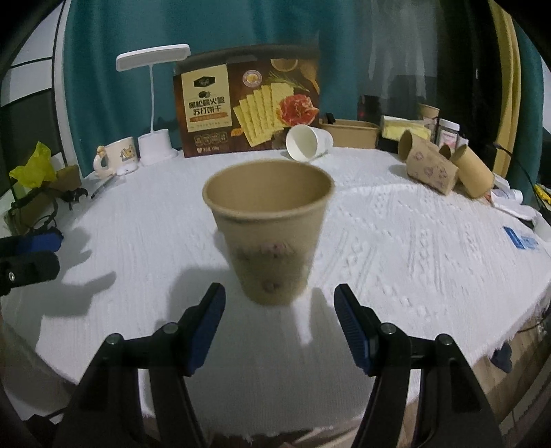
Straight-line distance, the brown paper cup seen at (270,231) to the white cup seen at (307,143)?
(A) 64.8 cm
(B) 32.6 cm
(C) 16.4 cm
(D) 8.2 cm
B
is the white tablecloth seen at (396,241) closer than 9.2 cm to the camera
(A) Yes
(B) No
B
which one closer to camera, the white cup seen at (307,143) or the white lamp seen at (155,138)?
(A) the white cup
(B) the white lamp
A
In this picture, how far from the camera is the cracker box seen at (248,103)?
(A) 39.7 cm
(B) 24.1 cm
A
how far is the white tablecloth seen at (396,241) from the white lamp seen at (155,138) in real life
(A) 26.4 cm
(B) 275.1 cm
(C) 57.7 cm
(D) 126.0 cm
C
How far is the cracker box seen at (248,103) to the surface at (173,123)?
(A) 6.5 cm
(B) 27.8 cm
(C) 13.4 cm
B
